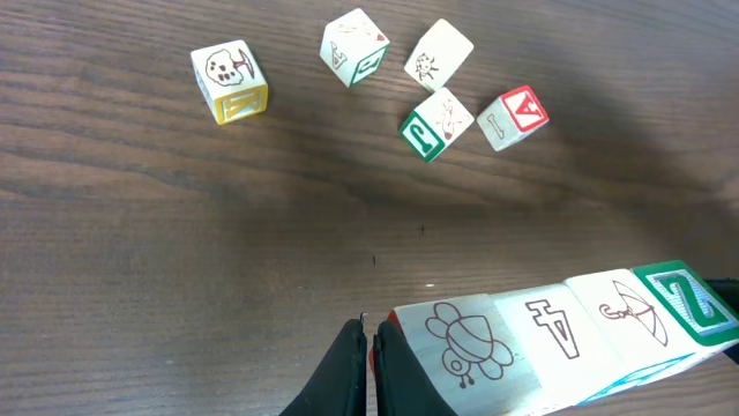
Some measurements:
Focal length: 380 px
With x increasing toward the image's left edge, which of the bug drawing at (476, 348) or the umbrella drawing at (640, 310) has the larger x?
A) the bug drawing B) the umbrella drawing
A
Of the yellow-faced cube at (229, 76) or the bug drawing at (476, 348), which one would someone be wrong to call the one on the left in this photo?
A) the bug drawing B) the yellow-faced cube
A
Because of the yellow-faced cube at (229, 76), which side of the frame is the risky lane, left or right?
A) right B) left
B
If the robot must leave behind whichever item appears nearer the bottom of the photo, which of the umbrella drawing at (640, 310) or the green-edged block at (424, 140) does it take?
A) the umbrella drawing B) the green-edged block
B
